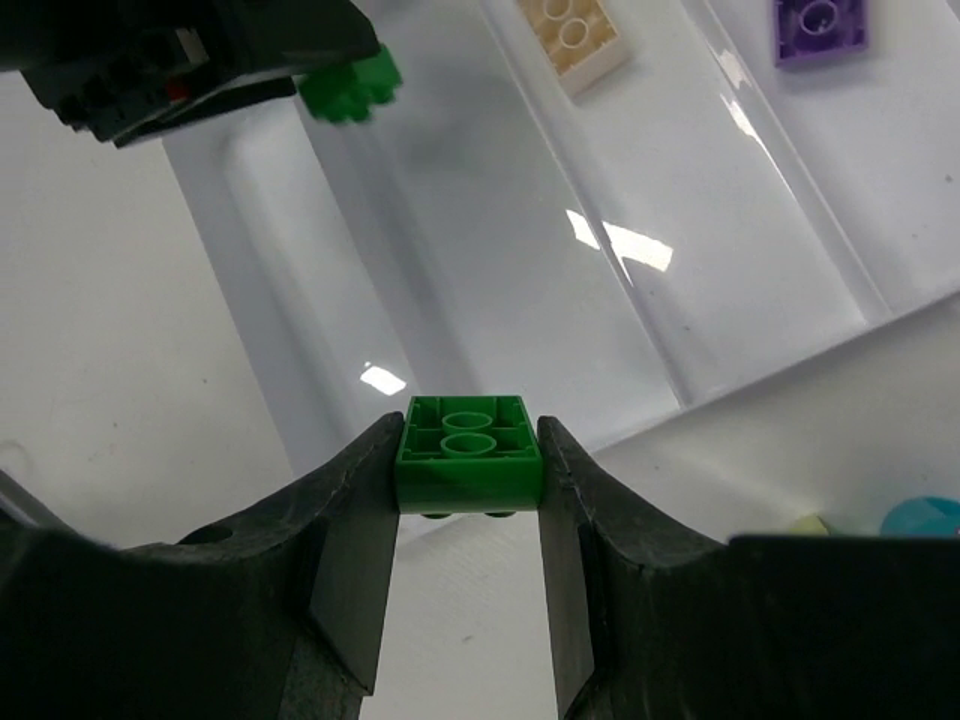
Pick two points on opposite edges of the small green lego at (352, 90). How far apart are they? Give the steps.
Physical size ≈ 4.2 cm
Edge pixels: (307, 109), (398, 73)
Size in pixels = sqrt((398 - 307)^2 + (109 - 73)^2) = 98 px
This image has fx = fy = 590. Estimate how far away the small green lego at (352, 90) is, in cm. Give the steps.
Distance from the camera = focal length * physical size / size in pixels = 590 * 4.2 / 98 = 25.3 cm
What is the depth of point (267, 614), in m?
0.059
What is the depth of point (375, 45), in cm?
23.4
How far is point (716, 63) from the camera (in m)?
0.259
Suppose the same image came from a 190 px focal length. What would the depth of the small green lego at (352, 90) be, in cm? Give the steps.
Distance from the camera = focal length * physical size / size in pixels = 190 * 4.2 / 98 = 8.1 cm
